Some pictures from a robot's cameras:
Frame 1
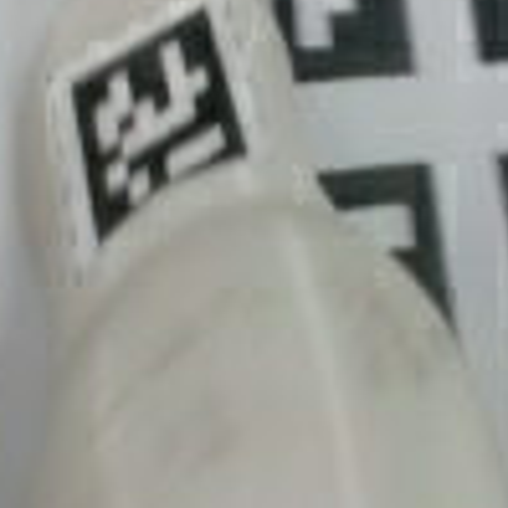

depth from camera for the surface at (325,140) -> ~16.4 centimeters
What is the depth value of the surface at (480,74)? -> ~17.0 centimeters
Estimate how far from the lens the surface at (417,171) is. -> ~16.1 centimeters
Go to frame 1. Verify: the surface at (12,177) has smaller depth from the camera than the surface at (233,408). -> No
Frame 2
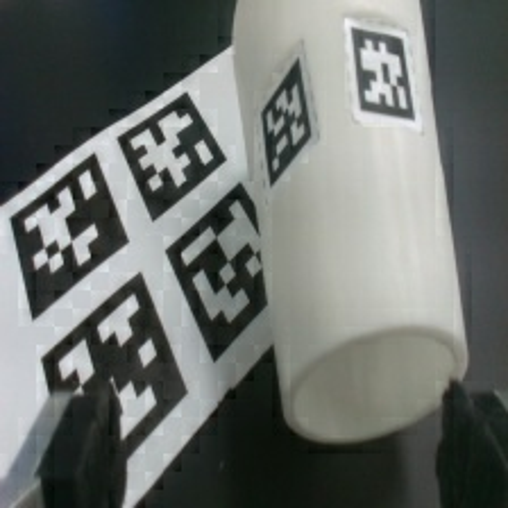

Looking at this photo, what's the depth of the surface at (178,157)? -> ~21.4 centimeters
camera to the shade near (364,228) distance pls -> ~10.9 centimeters
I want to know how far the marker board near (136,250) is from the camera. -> ~18.6 centimeters
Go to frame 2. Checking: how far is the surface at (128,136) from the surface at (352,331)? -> ~16.9 centimeters
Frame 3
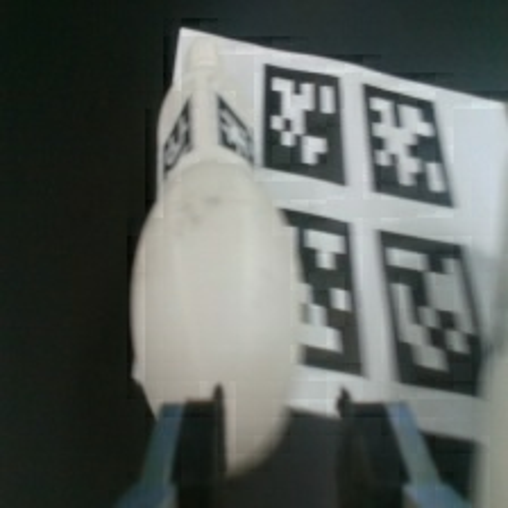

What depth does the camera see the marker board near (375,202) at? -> ~18.4 centimeters
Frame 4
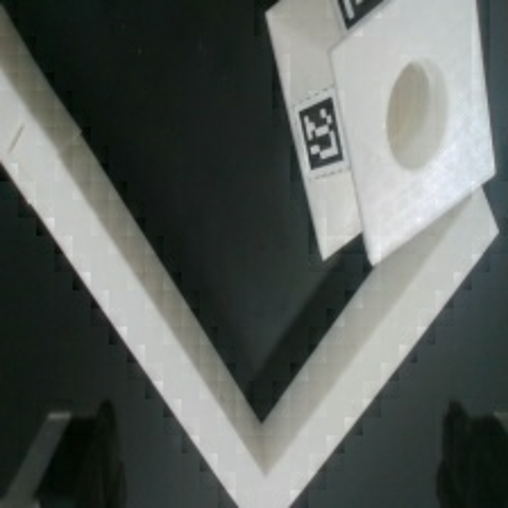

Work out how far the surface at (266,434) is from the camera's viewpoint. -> ~23.6 centimeters
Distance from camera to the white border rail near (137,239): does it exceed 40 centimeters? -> No
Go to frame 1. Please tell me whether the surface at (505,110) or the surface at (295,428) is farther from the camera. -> The surface at (505,110)
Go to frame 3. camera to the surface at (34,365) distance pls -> ~13.8 centimeters
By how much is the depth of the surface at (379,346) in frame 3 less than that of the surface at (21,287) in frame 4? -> 5.8 centimeters
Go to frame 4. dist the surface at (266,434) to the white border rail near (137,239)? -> ~10.8 centimeters
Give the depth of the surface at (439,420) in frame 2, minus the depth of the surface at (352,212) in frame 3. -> -3.1 centimeters
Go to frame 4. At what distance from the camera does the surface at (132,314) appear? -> ~19.0 centimeters
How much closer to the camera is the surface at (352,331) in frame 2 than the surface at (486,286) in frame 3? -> 7.2 centimeters
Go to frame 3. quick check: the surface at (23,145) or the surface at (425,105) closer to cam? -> The surface at (23,145)
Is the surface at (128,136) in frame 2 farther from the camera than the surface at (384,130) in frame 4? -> Yes
